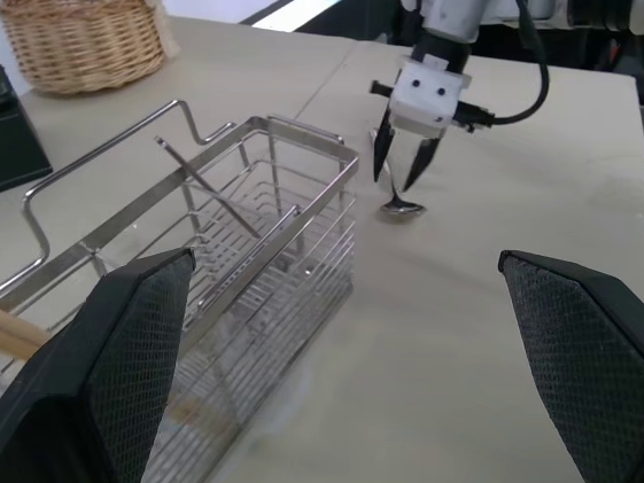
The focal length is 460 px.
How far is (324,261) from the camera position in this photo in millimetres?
306

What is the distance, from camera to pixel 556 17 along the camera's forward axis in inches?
12.46

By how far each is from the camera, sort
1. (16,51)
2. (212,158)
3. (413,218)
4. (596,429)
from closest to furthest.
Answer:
1. (596,429)
2. (212,158)
3. (413,218)
4. (16,51)

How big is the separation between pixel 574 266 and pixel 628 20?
0.303 meters

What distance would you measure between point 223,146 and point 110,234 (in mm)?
86

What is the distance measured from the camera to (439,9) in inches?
12.63

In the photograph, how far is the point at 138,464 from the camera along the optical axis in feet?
0.228

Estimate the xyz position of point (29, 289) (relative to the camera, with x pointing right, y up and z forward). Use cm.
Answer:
(-14.3, -2.4, 21.7)

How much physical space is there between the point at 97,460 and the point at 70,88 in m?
0.645

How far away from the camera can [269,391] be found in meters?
0.311

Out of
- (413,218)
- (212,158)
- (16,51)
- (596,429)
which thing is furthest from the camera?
(16,51)

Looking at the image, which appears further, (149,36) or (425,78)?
(149,36)

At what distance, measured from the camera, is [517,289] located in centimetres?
9.9

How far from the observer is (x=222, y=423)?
286 millimetres

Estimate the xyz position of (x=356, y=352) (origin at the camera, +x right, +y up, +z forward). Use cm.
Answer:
(2.5, -8.0, 33.2)

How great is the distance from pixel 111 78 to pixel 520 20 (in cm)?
50.6

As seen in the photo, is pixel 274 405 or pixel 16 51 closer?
pixel 274 405

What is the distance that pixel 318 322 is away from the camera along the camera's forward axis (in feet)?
1.113

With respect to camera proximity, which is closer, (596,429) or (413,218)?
(596,429)

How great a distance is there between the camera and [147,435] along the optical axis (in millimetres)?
73

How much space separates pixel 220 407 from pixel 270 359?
0.046 m

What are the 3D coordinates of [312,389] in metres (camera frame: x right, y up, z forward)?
(-0.006, -0.101, 0.313)

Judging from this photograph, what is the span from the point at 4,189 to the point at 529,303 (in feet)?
1.790
